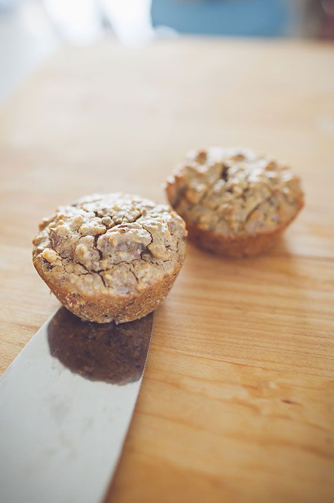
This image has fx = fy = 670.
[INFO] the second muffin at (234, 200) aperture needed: 7 cm
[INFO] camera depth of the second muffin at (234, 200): 34 cm
